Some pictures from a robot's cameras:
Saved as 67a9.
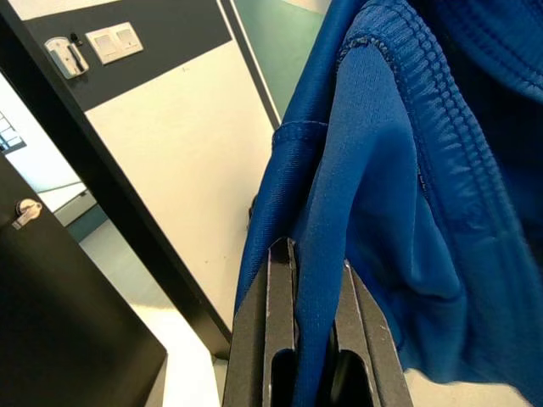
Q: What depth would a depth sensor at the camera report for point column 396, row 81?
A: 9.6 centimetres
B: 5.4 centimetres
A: A
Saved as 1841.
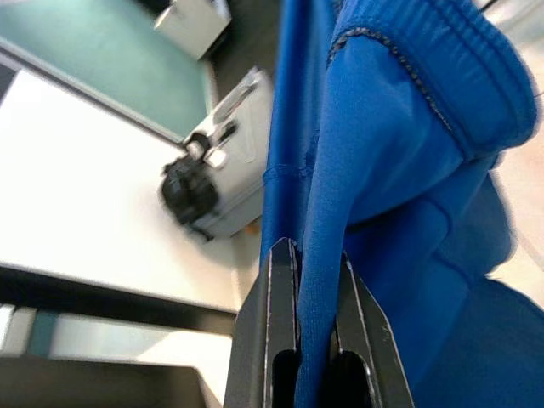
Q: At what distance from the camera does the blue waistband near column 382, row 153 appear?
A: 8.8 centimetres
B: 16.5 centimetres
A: A
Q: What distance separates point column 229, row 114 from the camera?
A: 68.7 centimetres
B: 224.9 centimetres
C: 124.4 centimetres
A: C
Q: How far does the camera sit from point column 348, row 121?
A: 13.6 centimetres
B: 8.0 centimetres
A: B
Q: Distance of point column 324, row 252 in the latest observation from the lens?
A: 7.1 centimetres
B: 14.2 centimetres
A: A
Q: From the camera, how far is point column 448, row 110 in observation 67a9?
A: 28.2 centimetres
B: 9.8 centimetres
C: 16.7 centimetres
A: B
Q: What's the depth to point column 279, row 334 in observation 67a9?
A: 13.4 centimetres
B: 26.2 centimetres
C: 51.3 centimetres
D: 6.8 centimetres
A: D
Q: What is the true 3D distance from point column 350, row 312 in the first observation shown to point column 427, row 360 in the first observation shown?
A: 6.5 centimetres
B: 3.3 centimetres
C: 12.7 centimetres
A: A
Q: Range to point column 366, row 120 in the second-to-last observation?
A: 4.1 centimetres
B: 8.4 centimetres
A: B
